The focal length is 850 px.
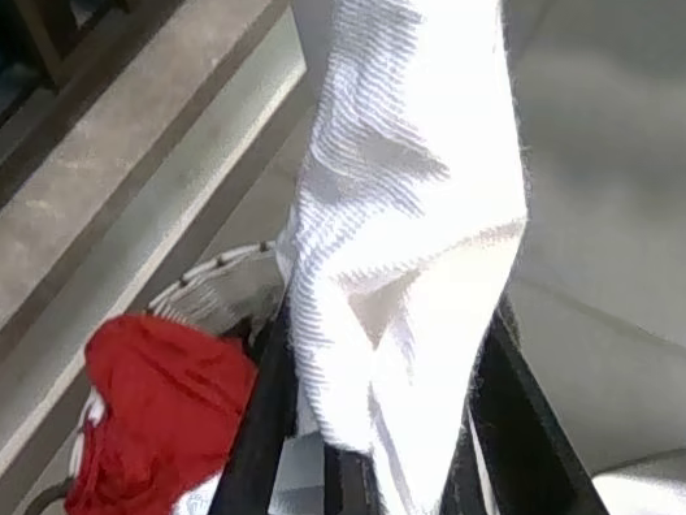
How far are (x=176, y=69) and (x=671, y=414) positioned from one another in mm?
724

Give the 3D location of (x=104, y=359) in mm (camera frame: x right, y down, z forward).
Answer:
(-201, 86, 702)

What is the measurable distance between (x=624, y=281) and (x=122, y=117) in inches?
26.59

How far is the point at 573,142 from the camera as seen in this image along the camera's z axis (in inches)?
49.67

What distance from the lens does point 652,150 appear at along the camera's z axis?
124.5cm

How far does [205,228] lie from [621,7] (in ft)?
2.477

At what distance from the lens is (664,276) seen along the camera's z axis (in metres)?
1.143

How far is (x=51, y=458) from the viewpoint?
1.031m

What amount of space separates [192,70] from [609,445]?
665mm

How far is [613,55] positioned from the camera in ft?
4.386

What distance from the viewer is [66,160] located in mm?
927

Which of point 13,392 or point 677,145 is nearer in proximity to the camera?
point 13,392

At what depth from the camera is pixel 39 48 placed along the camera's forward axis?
0.859 m

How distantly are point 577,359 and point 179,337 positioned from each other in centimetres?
57.6

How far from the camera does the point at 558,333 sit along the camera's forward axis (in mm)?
1107

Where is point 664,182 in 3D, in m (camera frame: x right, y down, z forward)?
(0.450, -0.104, 1.216)

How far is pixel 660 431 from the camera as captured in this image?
1.033 meters

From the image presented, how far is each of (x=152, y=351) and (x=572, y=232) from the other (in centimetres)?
69.0

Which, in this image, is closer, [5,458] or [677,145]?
[5,458]

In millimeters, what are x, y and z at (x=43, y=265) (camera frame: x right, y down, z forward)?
(-309, 9, 863)
